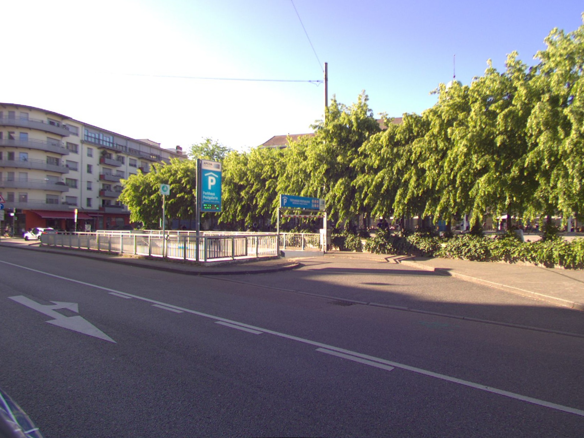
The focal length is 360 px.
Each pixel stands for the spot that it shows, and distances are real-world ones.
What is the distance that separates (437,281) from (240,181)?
2033 cm

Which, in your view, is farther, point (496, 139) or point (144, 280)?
point (496, 139)

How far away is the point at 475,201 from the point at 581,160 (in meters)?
3.86

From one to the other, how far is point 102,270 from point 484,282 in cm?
1259

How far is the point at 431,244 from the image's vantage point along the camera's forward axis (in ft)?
52.3

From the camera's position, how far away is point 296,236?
81.5 ft

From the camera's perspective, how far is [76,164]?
59.8m

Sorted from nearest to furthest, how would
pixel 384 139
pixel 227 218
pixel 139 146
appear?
pixel 384 139, pixel 227 218, pixel 139 146

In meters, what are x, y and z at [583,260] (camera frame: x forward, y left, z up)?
(11.43, -9.13, -1.26)

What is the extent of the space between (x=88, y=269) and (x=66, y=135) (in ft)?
174

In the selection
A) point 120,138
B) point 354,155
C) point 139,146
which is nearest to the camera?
point 354,155

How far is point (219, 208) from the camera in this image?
14813 millimetres

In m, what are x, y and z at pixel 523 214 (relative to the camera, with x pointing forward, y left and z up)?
(13.23, -8.39, 0.18)

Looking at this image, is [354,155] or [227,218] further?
[227,218]

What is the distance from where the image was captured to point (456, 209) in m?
14.5

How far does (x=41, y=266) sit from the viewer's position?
14.2 m

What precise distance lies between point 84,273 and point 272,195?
15551 mm

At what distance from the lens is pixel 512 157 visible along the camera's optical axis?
12.9 metres

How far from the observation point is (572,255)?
1166 cm

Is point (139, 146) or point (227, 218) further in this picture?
point (139, 146)

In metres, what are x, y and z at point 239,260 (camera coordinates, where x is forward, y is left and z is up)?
(14.43, 2.07, -1.60)

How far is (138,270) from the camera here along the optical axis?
13625 millimetres

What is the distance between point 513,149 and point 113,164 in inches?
2621
